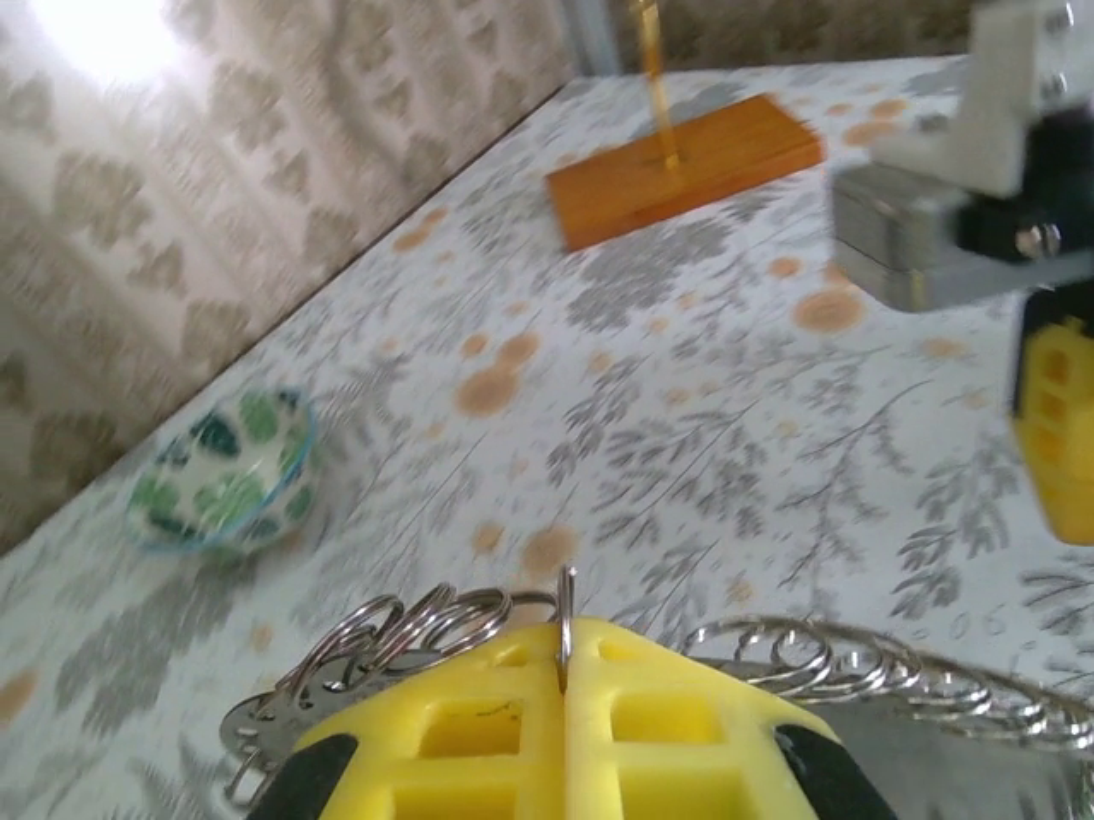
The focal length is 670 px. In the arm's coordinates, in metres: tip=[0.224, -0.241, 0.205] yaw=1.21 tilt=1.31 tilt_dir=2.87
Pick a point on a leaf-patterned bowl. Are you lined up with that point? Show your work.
Leaf-patterned bowl: at (229, 487)
Going straight down, the gripper lands: below the image
Error right in the image ≈ -0.279 m
Error up in the image ≈ 0.245 m
Image right, in the arm's axes = (cos(yaw), sin(yaw)) = (cos(1.21), sin(1.21)) = (0.353, 0.936)
Image up, in the arm's axes = (-sin(yaw), cos(yaw)) = (-0.936, 0.353)
Move = error right × image right + error up × image up = -0.279 × (0.353, 0.936) + 0.245 × (-0.936, 0.353) = (-0.328, -0.175) m
Target = tip + move = (0.224, -0.241) + (-0.328, -0.175) = (-0.104, -0.416) m
Length of the move = √((-0.328)² + (-0.175)²) = 0.372 m
Lined up (within 0.02 m)? 0.372 ≥ 0.02, so no
